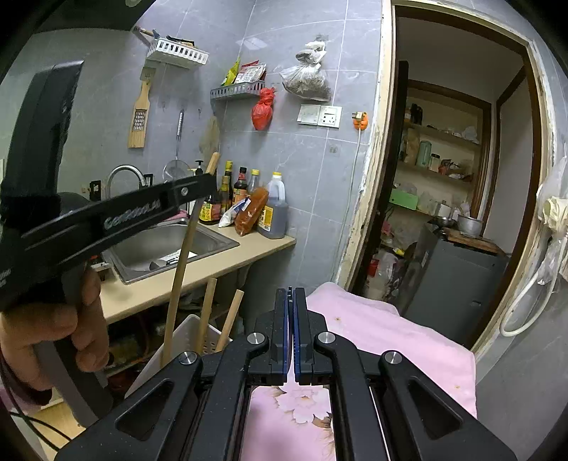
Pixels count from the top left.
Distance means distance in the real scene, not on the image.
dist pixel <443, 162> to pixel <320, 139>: 152.5 cm.
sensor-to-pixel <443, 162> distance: 149.5 cm.
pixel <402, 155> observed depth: 165.4 cm.
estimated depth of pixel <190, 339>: 18.5 cm.
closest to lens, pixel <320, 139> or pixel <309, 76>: Pixel <309, 76>.
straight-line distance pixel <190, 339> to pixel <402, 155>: 204.3 cm.
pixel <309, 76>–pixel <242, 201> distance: 55.1 cm.
